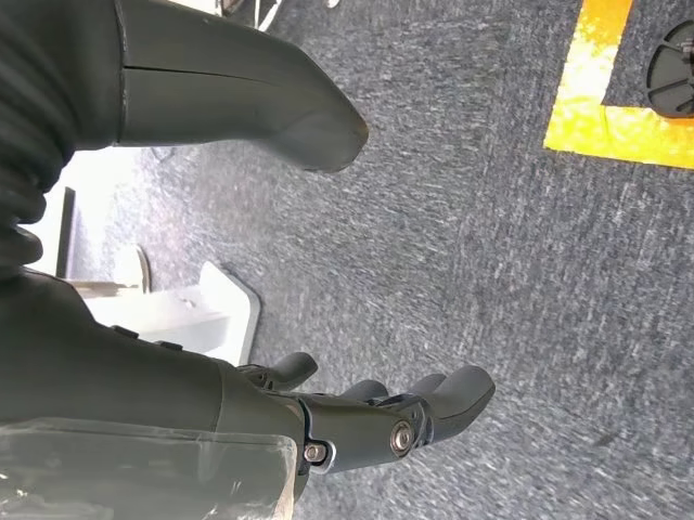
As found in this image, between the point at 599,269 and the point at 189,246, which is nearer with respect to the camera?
the point at 599,269

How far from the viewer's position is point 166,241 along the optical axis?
1.461 meters

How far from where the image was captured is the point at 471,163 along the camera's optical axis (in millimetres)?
663

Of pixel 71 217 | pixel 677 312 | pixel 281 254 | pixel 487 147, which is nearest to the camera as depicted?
pixel 677 312

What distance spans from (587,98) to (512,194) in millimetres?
143

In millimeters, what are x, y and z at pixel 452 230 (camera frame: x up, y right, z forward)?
(44, 156, 682)

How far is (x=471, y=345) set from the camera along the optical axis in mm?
651

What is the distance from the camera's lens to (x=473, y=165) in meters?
0.659

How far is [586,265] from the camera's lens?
54.0 centimetres

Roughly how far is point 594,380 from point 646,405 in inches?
2.25

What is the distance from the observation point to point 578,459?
53.3 centimetres

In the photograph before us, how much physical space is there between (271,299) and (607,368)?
68.3 cm

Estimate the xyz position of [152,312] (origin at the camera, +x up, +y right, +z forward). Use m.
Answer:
(-0.115, -0.422, 1.028)

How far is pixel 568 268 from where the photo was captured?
555mm

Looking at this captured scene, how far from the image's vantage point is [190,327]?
3.341ft

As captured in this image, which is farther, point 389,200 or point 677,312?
point 389,200

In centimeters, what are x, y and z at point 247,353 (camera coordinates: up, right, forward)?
(-21.3, -22.4, 106.7)

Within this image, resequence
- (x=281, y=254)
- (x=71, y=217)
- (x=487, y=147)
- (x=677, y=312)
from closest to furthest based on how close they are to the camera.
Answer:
(x=677, y=312) → (x=487, y=147) → (x=281, y=254) → (x=71, y=217)

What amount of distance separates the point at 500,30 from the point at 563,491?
0.603m

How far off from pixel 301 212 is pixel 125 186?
1109mm

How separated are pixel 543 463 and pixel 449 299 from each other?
9.65 inches

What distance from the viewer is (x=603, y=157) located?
53.0cm
